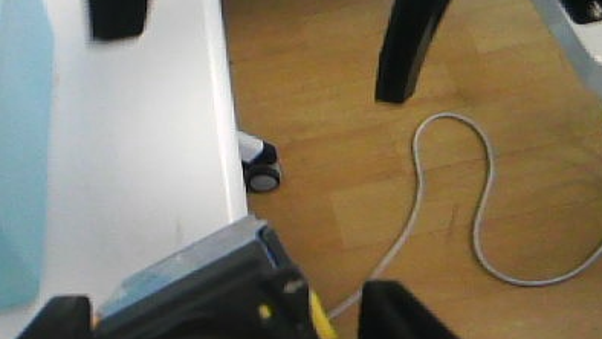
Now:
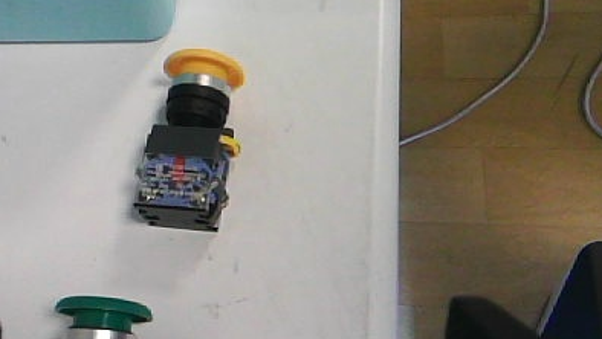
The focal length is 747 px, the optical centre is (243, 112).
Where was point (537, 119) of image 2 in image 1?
[437, 273]
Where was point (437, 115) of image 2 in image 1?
[345, 287]
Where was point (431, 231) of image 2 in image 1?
out of view
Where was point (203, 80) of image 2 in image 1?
hidden
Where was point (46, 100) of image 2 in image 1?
out of view
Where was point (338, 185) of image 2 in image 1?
out of view
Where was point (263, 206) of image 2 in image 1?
out of view
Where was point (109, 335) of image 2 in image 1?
out of view
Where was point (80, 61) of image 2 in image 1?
out of view
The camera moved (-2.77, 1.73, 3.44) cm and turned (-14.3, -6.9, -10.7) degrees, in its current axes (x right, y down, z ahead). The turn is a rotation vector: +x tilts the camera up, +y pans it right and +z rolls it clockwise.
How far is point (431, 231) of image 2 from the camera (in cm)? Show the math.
Match in image 1: out of view, so can't triangulate
Depth by eye ≈ 126.4 cm
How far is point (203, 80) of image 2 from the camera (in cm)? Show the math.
Match in image 1: hidden, so can't triangulate
Depth by eye ≈ 33.6 cm
